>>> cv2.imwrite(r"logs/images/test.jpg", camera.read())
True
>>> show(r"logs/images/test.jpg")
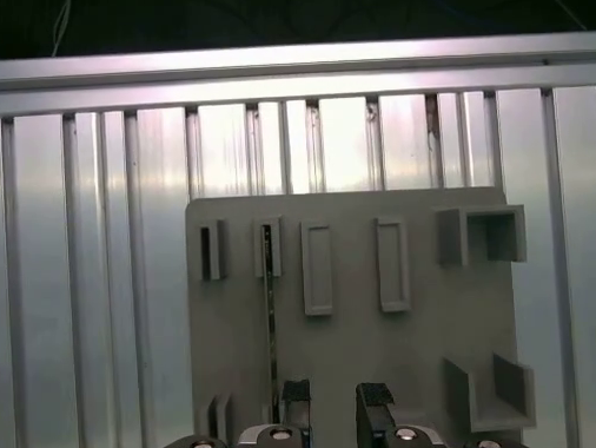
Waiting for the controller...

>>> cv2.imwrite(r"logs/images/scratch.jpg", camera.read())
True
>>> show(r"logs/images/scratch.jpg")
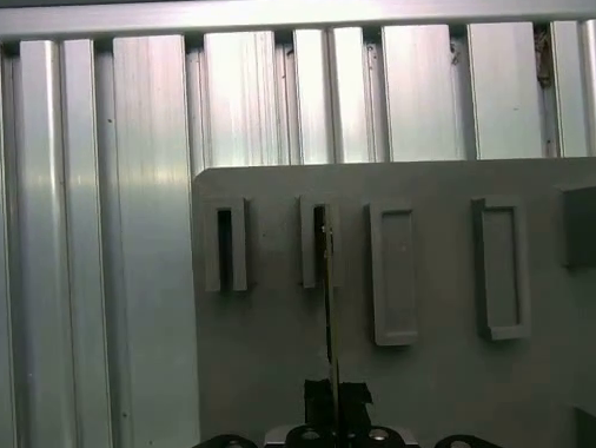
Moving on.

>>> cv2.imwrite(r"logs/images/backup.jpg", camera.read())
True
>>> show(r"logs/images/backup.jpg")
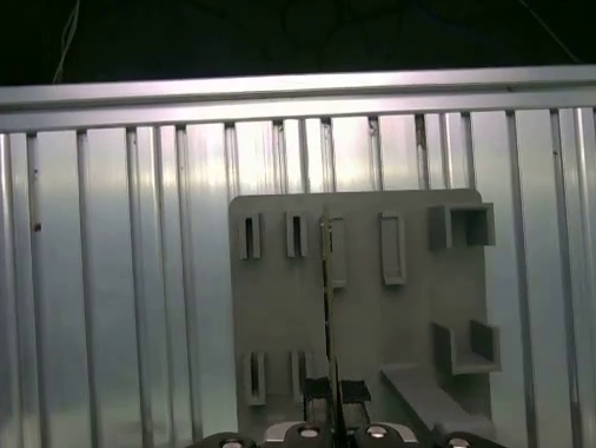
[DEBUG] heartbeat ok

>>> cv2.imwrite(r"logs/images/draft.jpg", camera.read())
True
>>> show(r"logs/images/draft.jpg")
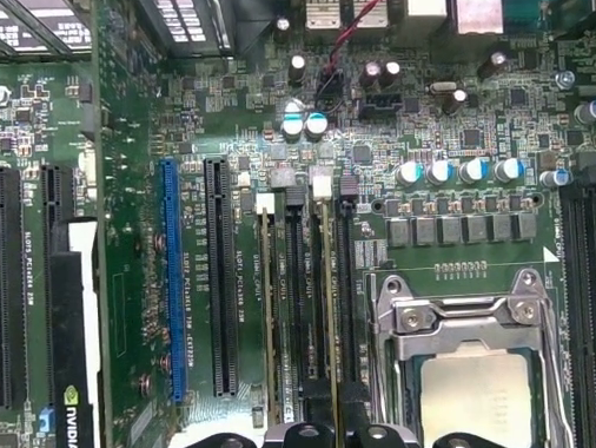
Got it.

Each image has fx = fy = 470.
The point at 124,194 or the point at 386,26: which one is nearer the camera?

point at 124,194

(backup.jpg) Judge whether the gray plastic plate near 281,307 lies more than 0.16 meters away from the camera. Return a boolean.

True

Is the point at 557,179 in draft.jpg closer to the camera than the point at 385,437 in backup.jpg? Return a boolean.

False

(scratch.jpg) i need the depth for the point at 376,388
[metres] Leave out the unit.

0.195

